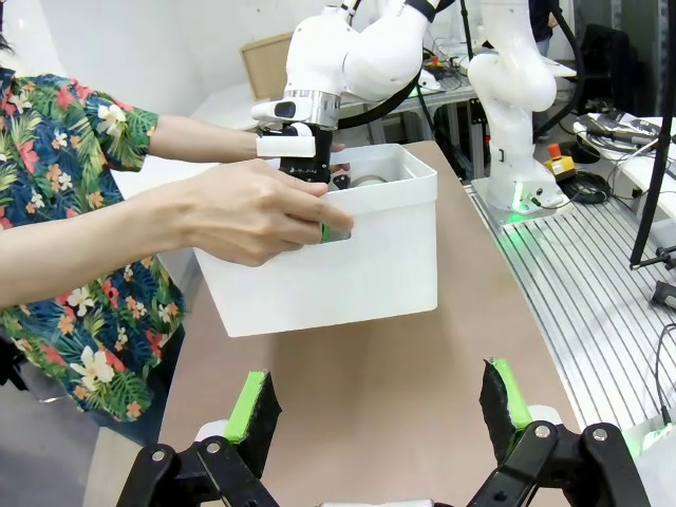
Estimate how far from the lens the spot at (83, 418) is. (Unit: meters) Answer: 1.678 meters
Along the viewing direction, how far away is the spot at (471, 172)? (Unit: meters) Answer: 2.436 meters
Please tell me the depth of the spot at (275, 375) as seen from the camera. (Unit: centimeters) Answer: 57.0 centimeters
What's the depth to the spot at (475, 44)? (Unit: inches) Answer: 101.6 inches
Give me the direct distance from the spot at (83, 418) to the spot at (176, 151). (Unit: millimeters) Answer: 1855 millimeters
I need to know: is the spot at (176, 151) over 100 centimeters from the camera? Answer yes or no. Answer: no
